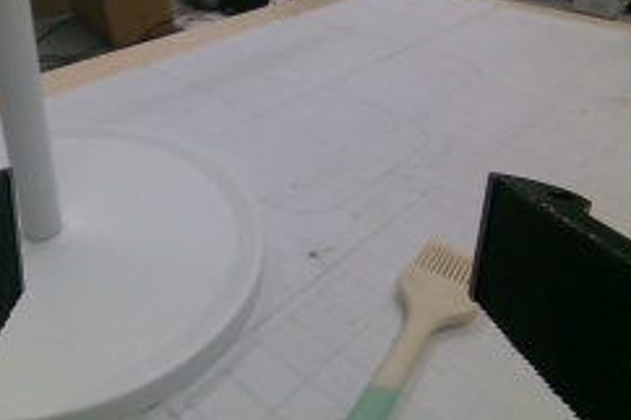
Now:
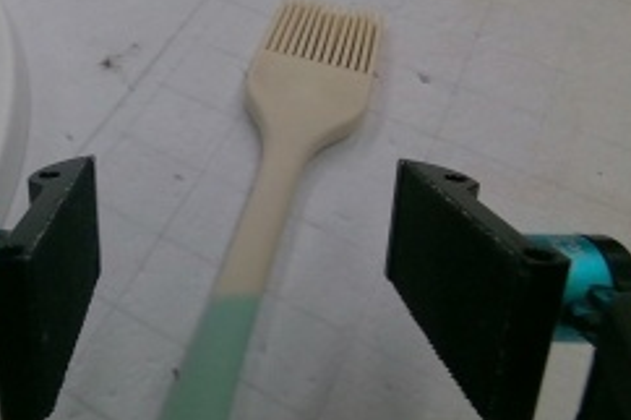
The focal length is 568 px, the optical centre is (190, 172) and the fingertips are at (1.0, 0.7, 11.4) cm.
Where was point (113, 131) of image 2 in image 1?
[313, 291]
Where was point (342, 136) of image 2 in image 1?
[459, 324]
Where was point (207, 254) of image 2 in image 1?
[366, 366]
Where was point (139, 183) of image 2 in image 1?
[327, 321]
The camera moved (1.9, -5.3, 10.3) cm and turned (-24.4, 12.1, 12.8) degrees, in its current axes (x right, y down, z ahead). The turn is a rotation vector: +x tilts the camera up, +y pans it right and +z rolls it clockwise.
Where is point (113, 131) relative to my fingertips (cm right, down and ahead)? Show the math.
Match in image 1: (313, 291)
Lens distortion: small
With the camera's turn undone = (313, 291) rotated by (24.4, -12.1, -12.8) degrees = (187, 30)
Parallax in y = 30 − 131 = -101 px
Pixels from centre = 30 − 172 = -142 px
Depth = (focal length × move down − pixels from centre × move ahead) ÷ parallax = (568 × (-5.3) − (-142) × 10.3) ÷ (-101) = (-3010.4 − (-1462.6)) ÷ (-101) = -1547.8 ÷ (-101) = 15.3 cm
Right of the camera = (x − centre x) × depth ÷ focal length = (113 − 190) × 15.3 ÷ 568 = -2.1 cm
Down from the camera = (y − centre y) × depth ÷ focal length = (131 − 172) × 15.3 ÷ 568 = -1.1 cm
From the fingertips = (right, down, depth) − fingertips = (-2.1, -1.1, 15.3) − (1.0, 0.7, 11.4) = (-3.1, -1.8, 3.9) cm
Between the fingers? no
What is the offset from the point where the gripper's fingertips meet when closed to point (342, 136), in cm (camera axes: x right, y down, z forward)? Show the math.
Match in image 1: (459, 324)
Lens distortion: small
With the camera's turn undone = (459, 324) rotated by (24.4, -12.1, -12.8) degrees = (321, 31)
Parallax in y = 31 − 136 = -105 px
Pixels from centre = 31 − 172 = -141 px
Depth = (focal length × move down − pixels from centre × move ahead) ÷ parallax = (568 × (-5.3) − (-141) × 10.3) ÷ (-105) = (-3010.4 − (-1452.3)) ÷ (-105) = -1558.1 ÷ (-105) = 14.8 cm
Right of the camera = (x − centre x) × depth ÷ focal length = (342 − 190) × 14.8 ÷ 568 = 4.0 cm
Down from the camera = (y − centre y) × depth ÷ focal length = (136 − 172) × 14.8 ÷ 568 = -0.9 cm
From the fingertips = (right, down, depth) − fingertips = (4.0, -0.9, 14.8) − (1.0, 0.7, 11.4) = (3.0, -1.6, 3.4) cm
Between the fingers? no
